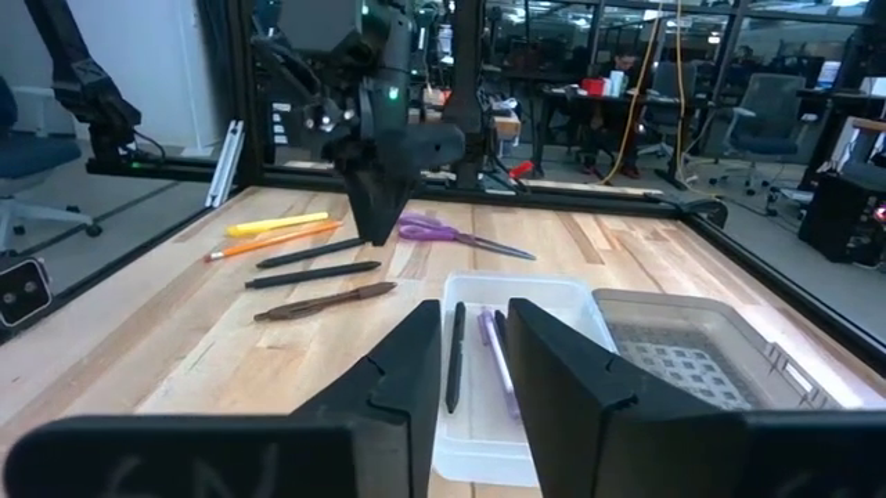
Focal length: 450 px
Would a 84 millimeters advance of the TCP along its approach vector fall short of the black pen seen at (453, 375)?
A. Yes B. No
A
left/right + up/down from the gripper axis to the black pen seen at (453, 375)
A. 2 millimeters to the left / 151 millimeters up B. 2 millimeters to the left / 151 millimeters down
B
